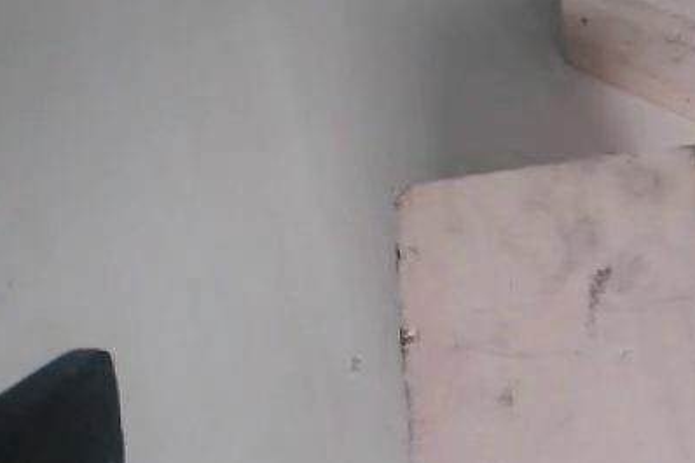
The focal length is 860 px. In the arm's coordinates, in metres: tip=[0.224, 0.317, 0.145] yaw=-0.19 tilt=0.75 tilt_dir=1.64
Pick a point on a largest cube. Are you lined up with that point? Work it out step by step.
Largest cube: at (575, 366)
Spot straight below the gripper: (503, 438)
Error right in the picture ≈ 0.015 m
Error up in the picture ≈ 0.015 m
Picture right, in the arm's axes = (cos(yaw), sin(yaw)) = (cos(-0.19), sin(-0.19)) = (0.982, -0.189)
Picture up, in the arm's axes = (-sin(yaw), cos(yaw)) = (0.189, 0.982)
Move = error right × picture right + error up × picture up = 0.015 × (0.982, -0.189) + 0.015 × (0.189, 0.982) = (0.018, 0.012) m
New position = tip + move = (0.224, 0.317) + (0.018, 0.012) = (0.242, 0.329) m
Distance to move = √(0.018² + 0.012²) = 0.022 m
Lined up (within 0.02 m)? 0.022 ≥ 0.02, so no
